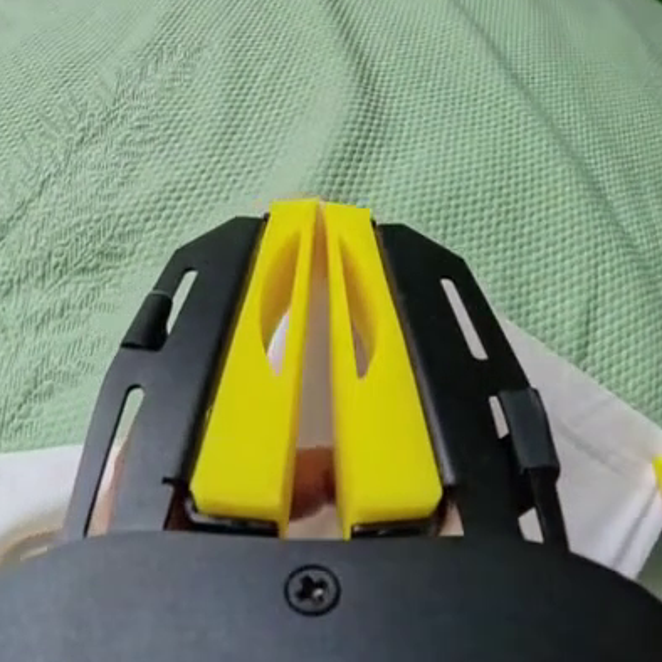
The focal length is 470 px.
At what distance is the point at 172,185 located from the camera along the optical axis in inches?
11.10

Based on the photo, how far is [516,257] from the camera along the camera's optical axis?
0.940 feet

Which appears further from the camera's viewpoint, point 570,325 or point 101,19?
point 101,19

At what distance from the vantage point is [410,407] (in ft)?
0.26

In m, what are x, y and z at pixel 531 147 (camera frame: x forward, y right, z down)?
(0.324, 0.157, -0.137)

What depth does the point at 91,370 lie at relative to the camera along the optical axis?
0.771ft

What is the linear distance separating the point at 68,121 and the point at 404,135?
0.826ft

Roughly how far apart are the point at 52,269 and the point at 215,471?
9.69 inches

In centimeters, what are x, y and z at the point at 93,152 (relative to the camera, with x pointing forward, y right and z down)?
(28.5, -16.7, -11.9)

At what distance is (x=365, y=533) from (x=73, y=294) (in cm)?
24.7

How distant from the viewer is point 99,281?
0.851ft

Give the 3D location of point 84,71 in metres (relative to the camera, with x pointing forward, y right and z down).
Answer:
(0.308, -0.202, -0.202)

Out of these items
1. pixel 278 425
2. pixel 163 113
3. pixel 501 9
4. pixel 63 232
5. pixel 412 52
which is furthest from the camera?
pixel 501 9

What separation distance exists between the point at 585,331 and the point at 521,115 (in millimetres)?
186

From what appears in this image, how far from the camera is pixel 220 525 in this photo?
0.226 ft

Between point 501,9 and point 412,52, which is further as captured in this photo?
point 501,9

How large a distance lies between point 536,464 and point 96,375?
8.83 inches

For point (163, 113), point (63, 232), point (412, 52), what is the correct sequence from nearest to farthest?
point (63, 232)
point (163, 113)
point (412, 52)

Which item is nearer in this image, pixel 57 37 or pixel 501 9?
pixel 57 37

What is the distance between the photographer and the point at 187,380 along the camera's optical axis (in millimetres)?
80

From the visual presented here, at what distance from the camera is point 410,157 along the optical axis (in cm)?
30.6

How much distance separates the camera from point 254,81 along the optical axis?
1.046ft
